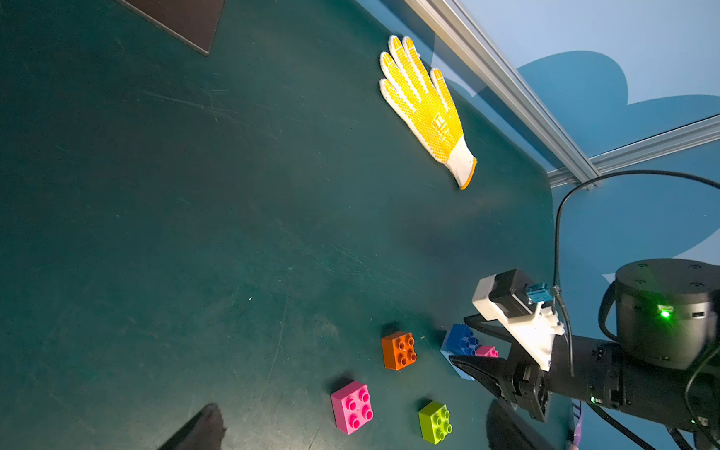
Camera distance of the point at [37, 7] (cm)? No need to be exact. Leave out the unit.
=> 18
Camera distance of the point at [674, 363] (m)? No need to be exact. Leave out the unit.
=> 0.20
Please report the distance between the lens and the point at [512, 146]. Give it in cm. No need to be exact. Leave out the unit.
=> 61
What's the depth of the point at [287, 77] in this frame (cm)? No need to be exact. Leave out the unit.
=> 29
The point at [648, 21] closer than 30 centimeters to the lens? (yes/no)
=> No.
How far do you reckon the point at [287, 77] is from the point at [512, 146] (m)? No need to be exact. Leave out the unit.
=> 0.51
